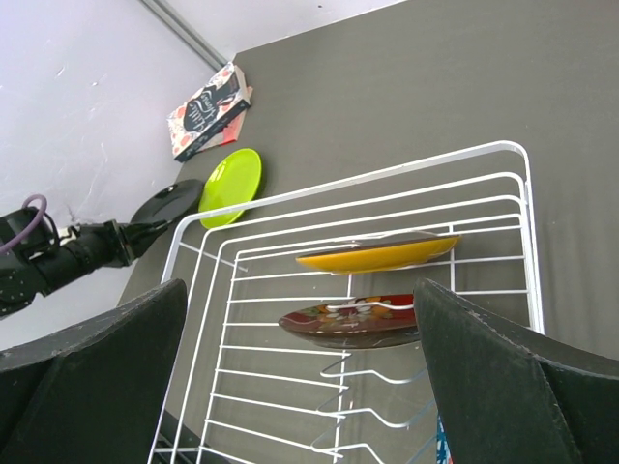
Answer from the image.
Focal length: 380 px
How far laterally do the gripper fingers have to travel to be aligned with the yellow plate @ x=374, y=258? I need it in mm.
right: 53 millimetres
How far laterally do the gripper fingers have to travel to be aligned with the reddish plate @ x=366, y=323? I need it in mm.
right: 44 millimetres
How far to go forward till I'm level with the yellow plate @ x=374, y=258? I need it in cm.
9.0 centimetres
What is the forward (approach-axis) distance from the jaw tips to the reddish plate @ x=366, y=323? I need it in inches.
1.8 inches
